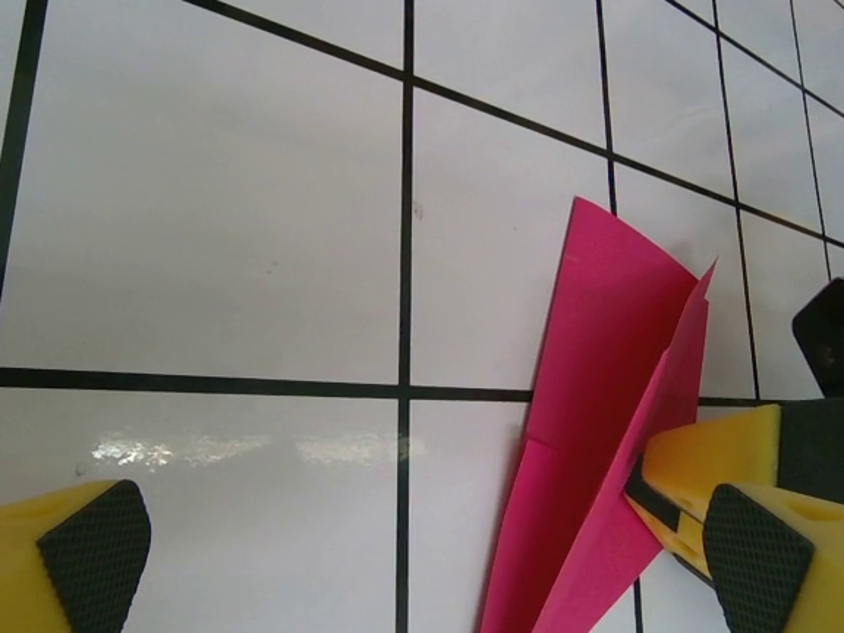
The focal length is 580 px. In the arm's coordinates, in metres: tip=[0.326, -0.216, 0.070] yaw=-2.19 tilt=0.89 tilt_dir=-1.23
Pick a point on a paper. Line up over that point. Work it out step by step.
Paper: pixel (617, 381)
Going straight down, the gripper lands at: (281, 482)
Gap right in the picture ≈ 0.130 m
Gap up in the picture ≈ 0.030 m
Picture right, in the arm's axes = (cos(yaw), sin(yaw)) = (cos(-2.19), sin(-2.19)) = (-0.580, -0.814)
Picture up, in the arm's axes = (-sin(yaw), cos(yaw)) = (0.814, -0.580)
Move = gap right × picture right + gap up × picture up = 0.130 × (-0.580, -0.814) + 0.030 × (0.814, -0.580) = (-0.051, -0.123) m
Goal = tip + move = (0.326, -0.216) + (-0.051, -0.123) = (0.275, -0.339) m
Length of the move = √((-0.051)² + (-0.123)²) = 0.133 m
Lined up to begin with (within 0.02 m)? 0.133 ≥ 0.02, so no
